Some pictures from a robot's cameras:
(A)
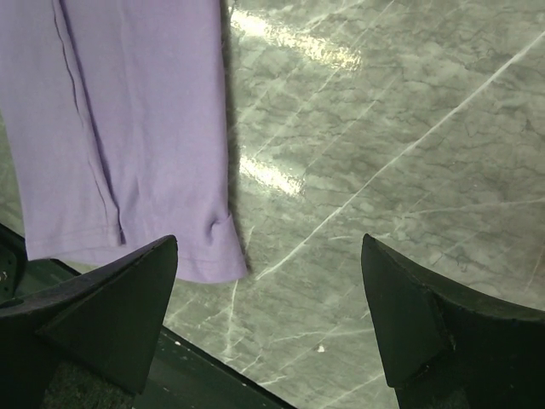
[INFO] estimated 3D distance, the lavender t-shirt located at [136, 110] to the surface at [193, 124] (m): 0.061
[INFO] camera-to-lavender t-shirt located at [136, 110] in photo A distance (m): 0.293
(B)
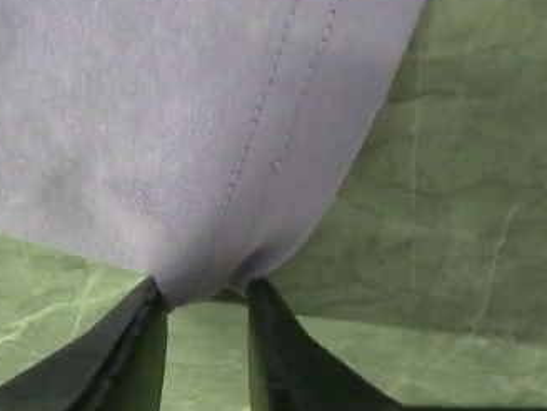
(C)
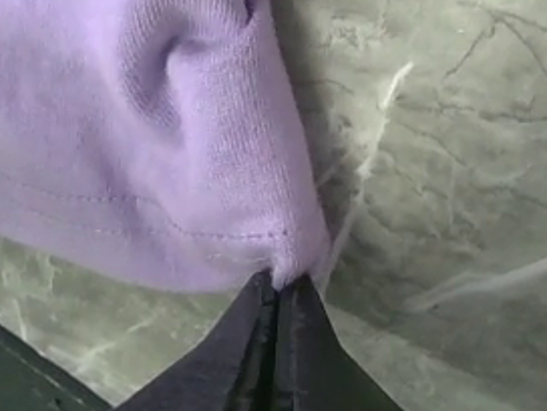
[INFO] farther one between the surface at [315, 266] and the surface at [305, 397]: surface at [315, 266]
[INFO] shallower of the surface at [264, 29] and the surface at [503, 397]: surface at [264, 29]
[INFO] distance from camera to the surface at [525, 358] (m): 0.136
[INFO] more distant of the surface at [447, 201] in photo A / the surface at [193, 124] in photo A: surface at [193, 124] in photo A
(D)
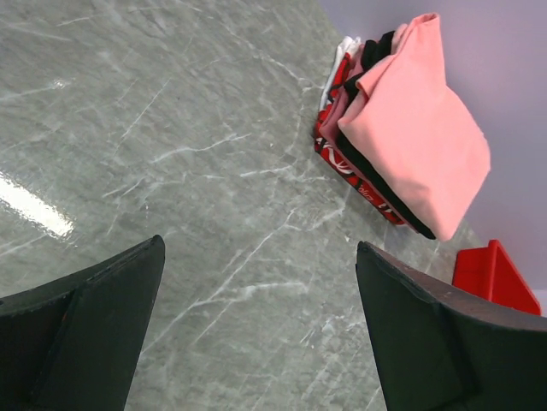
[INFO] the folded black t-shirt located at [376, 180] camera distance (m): 0.462
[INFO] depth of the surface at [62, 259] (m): 0.264
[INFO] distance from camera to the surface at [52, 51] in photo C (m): 0.142
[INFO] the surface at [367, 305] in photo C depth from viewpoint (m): 0.150
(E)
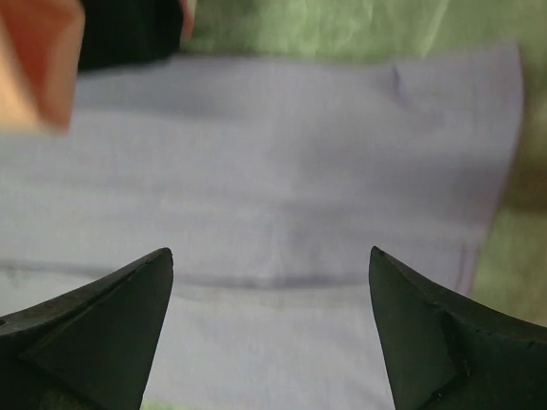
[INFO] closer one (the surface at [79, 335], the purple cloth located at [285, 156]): surface at [79, 335]
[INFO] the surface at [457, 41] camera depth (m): 0.175
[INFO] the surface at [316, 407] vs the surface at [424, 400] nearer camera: surface at [424, 400]
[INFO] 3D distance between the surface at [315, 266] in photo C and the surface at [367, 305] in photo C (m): 0.015
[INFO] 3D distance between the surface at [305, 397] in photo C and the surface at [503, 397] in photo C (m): 0.072
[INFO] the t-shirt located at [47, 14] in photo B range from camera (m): 0.115
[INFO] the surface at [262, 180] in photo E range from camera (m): 0.222
